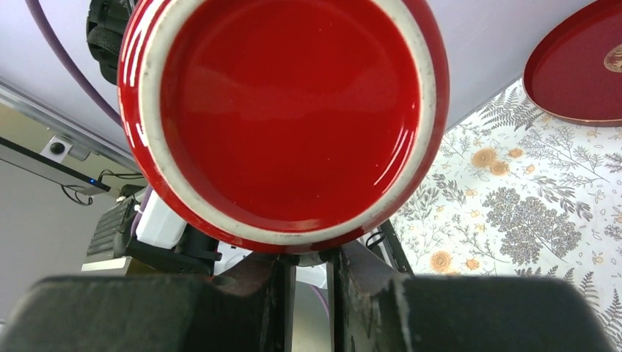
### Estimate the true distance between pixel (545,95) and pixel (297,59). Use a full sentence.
The straight-line distance between pixel (545,95) and pixel (297,59) is 0.680 m.

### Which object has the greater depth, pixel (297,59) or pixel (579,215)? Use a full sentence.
As for pixel (297,59) and pixel (579,215), the farther away is pixel (579,215).

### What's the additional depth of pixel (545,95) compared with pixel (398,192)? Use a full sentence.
The depth of pixel (545,95) exceeds that of pixel (398,192) by 0.499 m.

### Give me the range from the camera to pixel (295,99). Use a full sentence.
The depth of pixel (295,99) is 0.087 m.

